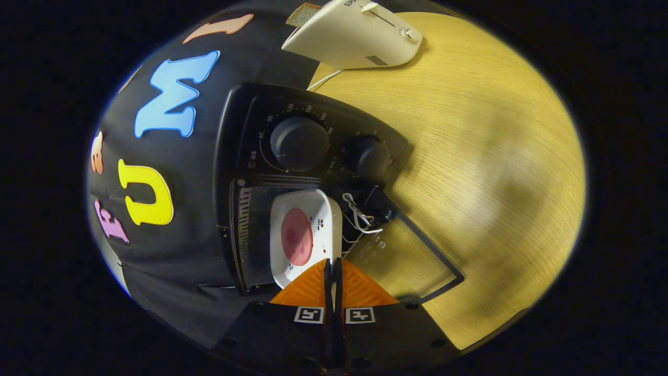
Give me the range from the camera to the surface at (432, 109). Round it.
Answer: ~0.15 m
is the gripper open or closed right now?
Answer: it looks closed
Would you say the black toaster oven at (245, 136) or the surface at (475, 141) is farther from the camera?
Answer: the surface at (475, 141)
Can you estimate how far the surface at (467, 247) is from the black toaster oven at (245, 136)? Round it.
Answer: ~0.21 m
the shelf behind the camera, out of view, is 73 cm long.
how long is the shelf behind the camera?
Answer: the shelf is 73 cm long.
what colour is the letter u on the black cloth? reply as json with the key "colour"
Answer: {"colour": "yellow"}
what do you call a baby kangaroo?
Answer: a joey
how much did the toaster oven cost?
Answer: i can't tell its price from the photo.
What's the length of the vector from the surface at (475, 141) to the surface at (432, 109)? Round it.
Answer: ~0.07 m
